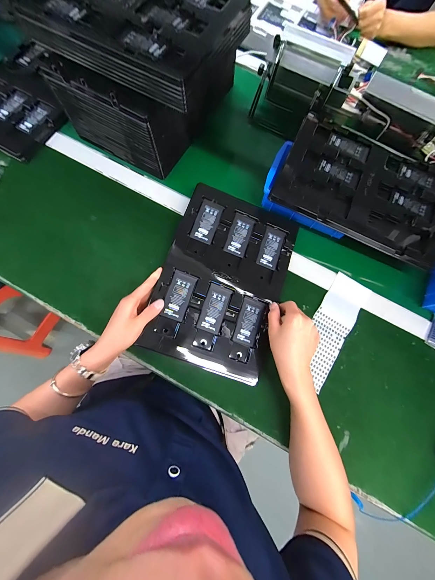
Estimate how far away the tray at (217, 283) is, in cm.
44.1
